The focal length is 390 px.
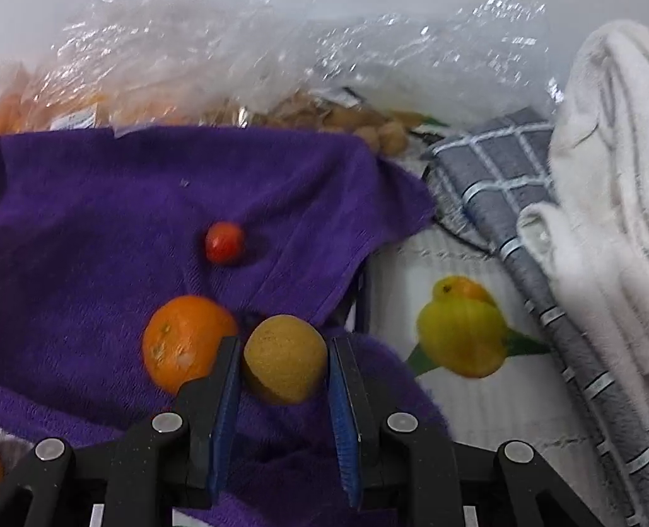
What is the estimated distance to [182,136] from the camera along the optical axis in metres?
0.240

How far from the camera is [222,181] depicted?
24.5 centimetres

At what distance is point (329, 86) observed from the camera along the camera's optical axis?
21.8 cm

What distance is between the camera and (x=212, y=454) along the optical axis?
0.228 feet

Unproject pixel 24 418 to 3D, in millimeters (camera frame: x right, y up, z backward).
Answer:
(-110, -60, -105)

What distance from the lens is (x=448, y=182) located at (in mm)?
246

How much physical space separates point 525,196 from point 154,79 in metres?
0.275

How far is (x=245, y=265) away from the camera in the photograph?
200 millimetres

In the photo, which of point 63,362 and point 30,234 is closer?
point 63,362

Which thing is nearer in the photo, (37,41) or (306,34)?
(306,34)

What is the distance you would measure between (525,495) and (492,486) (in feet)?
0.035

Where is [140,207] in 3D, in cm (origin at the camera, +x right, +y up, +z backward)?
(-11.8, 3.6, -23.0)

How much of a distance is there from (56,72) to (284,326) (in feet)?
1.040

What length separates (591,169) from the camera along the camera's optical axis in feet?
0.677

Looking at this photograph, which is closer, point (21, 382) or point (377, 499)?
point (377, 499)

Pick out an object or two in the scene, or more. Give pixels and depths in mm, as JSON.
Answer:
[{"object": "larger orange", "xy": [185, 342], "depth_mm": 135}, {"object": "yellow-brown fruit", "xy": [286, 358], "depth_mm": 109}, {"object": "small red fruit", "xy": [224, 241], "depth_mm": 191}, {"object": "grey checked cloth", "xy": [519, 270], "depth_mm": 183}]

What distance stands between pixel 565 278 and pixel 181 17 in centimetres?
32.1

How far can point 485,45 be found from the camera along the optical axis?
189 mm
